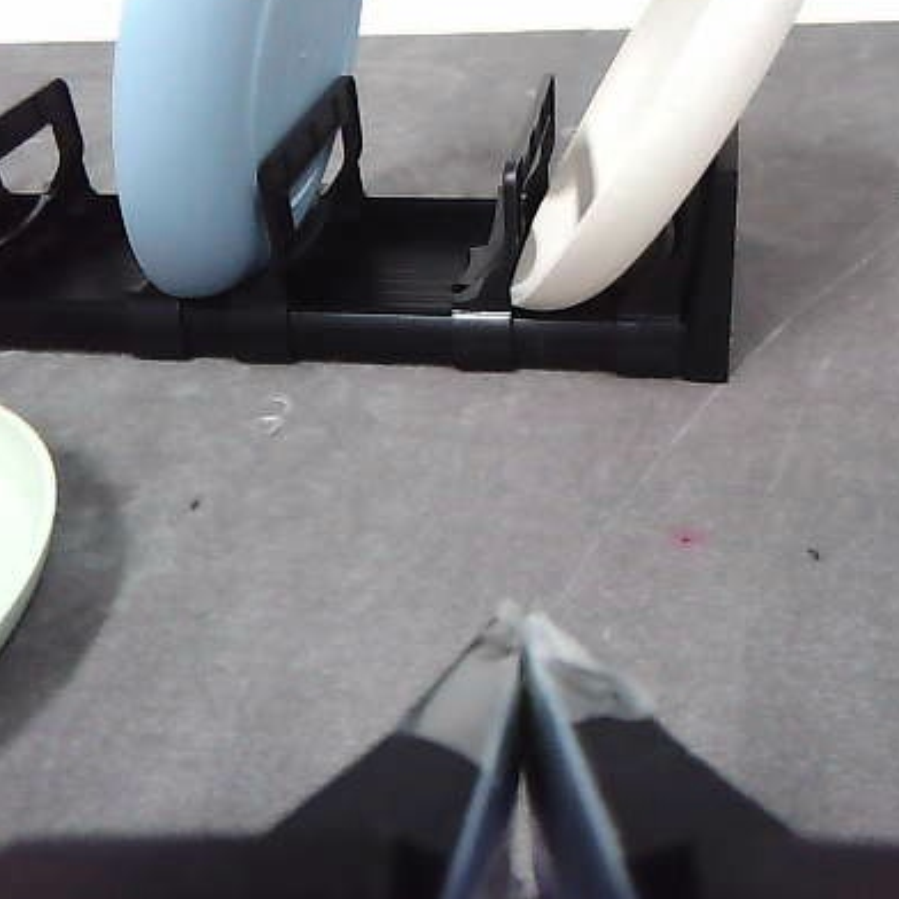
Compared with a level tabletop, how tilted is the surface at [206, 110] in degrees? 75 degrees
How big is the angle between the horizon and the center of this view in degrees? 38 degrees
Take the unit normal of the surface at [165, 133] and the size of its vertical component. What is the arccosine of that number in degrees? 77 degrees
